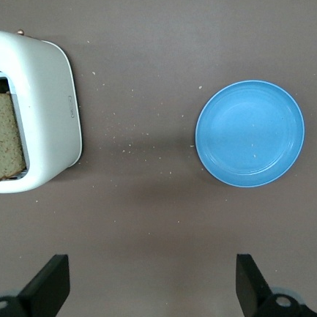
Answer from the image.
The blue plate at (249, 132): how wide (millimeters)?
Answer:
Approximately 201 millimeters.
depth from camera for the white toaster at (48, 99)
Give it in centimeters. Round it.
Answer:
41 centimeters.
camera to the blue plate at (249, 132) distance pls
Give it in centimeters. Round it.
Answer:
Roughly 53 centimeters from the viewpoint.
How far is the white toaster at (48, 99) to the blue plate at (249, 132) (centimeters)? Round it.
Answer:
Roughly 35 centimeters.
